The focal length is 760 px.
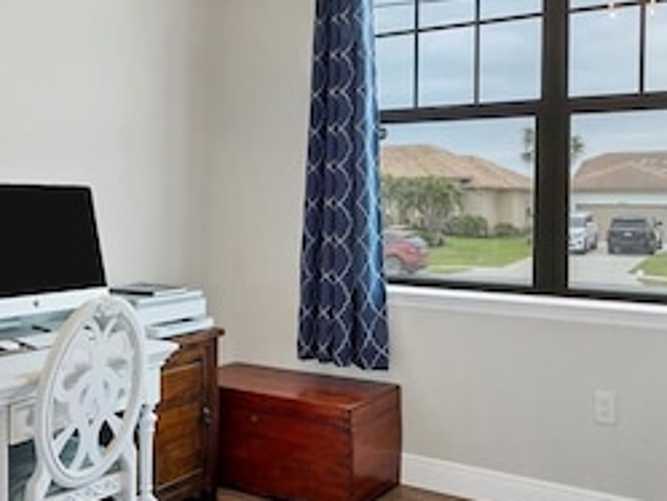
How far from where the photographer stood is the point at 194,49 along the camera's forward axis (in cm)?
334

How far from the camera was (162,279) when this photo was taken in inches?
128

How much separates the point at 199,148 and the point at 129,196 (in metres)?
0.51

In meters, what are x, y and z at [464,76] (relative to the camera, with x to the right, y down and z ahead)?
(0.53, -0.72, 3.15)

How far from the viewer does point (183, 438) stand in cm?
287

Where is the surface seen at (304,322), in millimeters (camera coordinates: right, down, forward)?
(-138, 295, 3272)

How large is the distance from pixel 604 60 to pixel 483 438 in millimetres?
1500

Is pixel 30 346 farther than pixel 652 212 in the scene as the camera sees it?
No

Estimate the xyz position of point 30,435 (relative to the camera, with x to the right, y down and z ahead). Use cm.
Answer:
(-81, 49, 202)

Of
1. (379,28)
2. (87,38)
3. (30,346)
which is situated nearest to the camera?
(30,346)

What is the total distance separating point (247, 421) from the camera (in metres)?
3.05

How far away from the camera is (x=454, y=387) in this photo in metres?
3.12

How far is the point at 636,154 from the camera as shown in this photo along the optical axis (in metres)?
2.88

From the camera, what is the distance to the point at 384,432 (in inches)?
122

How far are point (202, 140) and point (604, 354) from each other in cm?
188

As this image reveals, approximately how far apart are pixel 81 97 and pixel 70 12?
317 millimetres

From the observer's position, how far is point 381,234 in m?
3.23

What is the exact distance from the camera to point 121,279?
305 centimetres

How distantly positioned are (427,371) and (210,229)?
116 cm

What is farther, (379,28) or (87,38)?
(379,28)

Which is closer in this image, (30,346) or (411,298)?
(30,346)

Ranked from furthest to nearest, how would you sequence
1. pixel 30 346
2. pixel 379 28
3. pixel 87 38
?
pixel 379 28 → pixel 87 38 → pixel 30 346

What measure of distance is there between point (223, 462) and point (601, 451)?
1.41 meters
